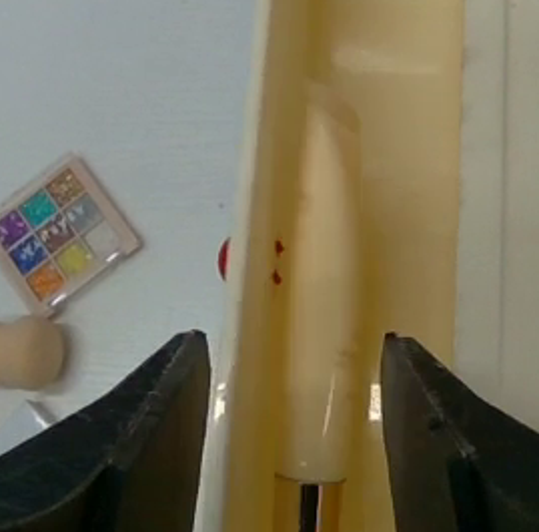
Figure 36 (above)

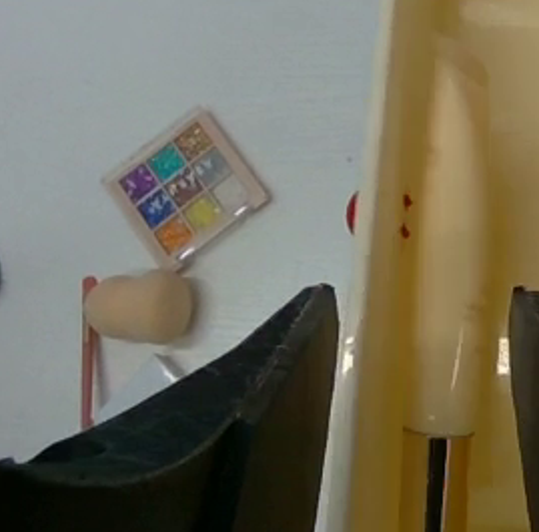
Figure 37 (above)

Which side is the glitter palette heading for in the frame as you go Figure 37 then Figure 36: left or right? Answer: left
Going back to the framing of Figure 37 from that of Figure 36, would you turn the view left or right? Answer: left
